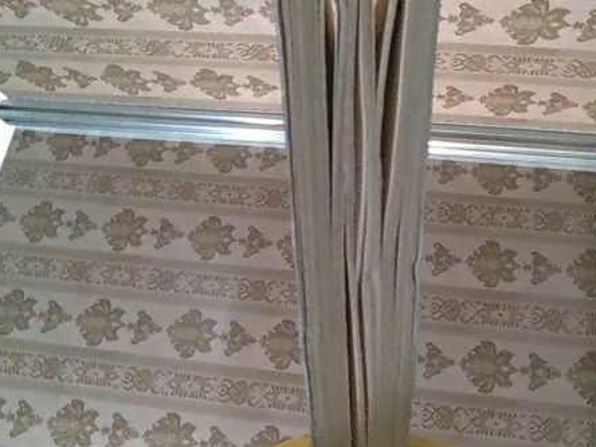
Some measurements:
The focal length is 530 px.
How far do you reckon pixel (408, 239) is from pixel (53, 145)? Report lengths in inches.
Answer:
37 inches
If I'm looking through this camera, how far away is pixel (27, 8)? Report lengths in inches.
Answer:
27 inches
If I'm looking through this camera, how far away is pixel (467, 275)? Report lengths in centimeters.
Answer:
70 centimeters
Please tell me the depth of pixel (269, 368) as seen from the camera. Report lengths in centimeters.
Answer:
70 centimeters
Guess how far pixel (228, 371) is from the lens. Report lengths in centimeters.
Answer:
71 centimeters
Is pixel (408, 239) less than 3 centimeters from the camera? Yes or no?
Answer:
no
